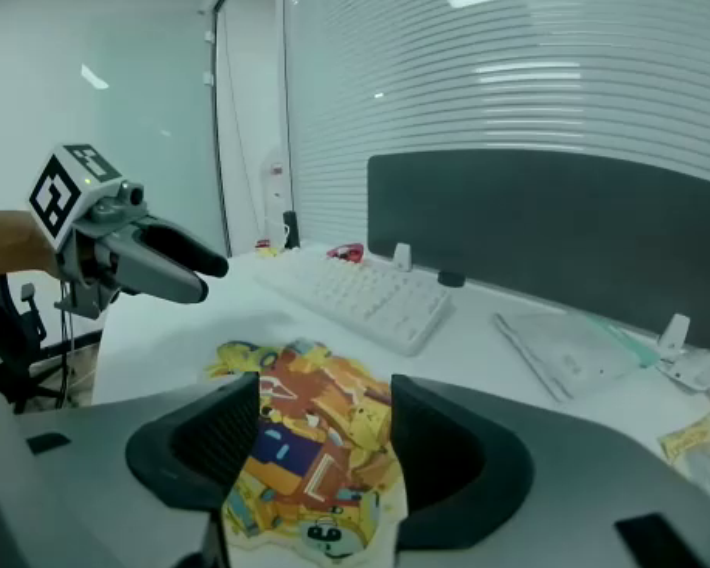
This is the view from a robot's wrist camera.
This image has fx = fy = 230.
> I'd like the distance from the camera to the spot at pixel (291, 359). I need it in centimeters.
25.8
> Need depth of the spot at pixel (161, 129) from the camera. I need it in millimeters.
960
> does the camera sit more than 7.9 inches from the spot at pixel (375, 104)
Yes.
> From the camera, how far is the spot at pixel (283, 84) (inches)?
24.6
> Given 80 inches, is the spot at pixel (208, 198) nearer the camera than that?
Yes.
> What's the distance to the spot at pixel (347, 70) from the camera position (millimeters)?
485
